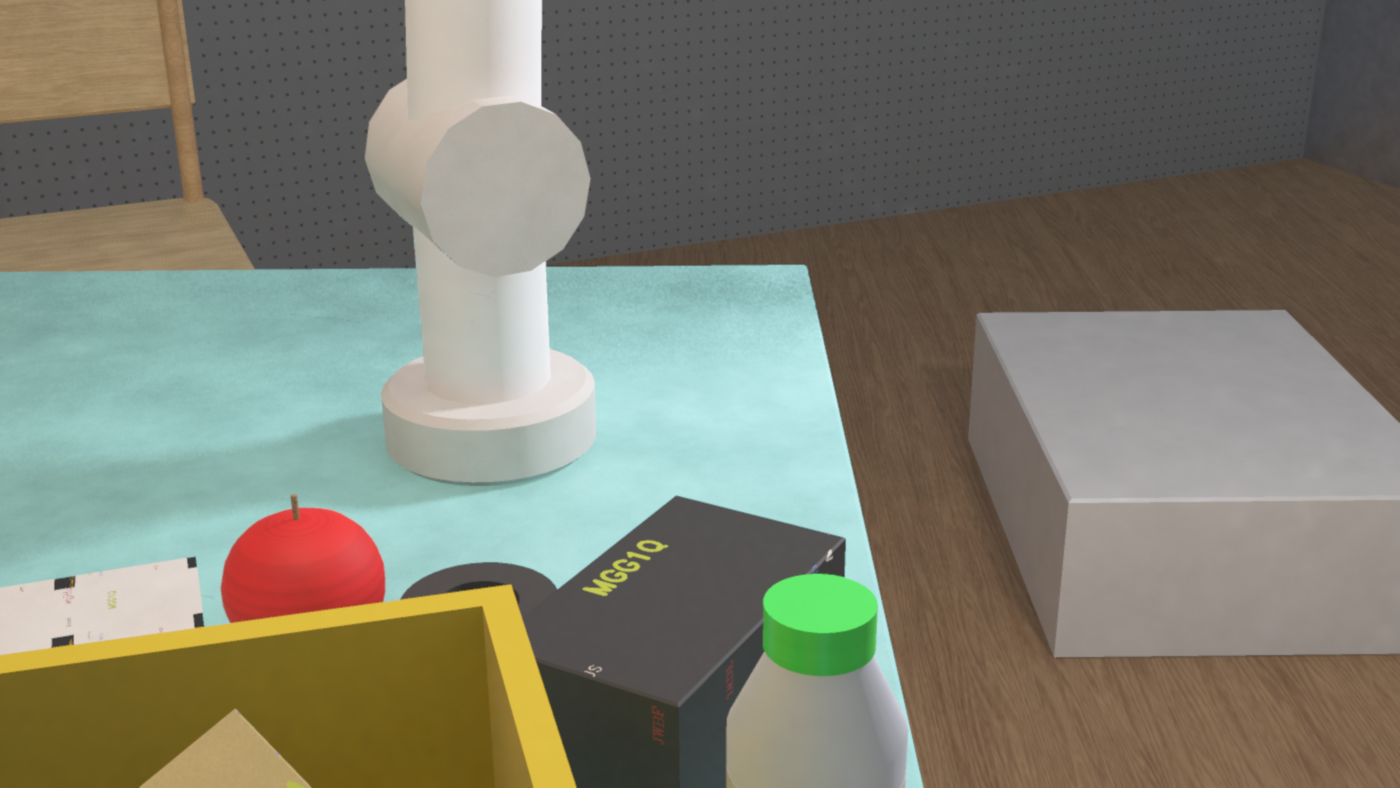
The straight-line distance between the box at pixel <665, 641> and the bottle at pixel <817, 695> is 9.6 cm.
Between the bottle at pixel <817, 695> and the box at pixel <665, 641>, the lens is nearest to the bottle.
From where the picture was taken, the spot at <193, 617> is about 65.2 cm away.
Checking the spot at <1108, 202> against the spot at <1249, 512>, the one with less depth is the spot at <1249, 512>.
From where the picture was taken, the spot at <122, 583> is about 67.8 cm away.
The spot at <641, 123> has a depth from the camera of 348.9 cm.
